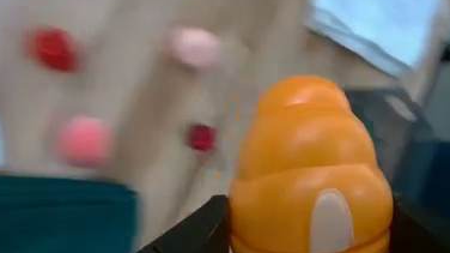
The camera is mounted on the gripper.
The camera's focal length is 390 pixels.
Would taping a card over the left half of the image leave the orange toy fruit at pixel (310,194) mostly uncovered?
Yes.
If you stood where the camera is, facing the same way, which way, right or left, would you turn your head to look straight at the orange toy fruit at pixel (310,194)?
Right.
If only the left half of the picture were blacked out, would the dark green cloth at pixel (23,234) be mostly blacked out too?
Yes.
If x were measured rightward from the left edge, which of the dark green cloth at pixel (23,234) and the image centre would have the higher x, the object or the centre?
The centre.
